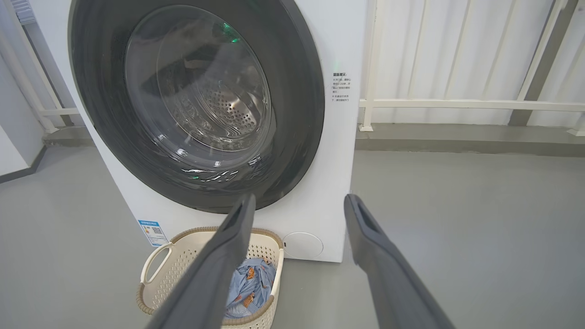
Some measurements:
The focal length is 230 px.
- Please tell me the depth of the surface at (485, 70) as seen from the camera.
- 1047 millimetres
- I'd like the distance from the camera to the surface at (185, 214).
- 587 millimetres
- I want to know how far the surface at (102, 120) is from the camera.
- 447 millimetres
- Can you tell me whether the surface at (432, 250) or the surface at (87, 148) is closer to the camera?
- the surface at (432, 250)
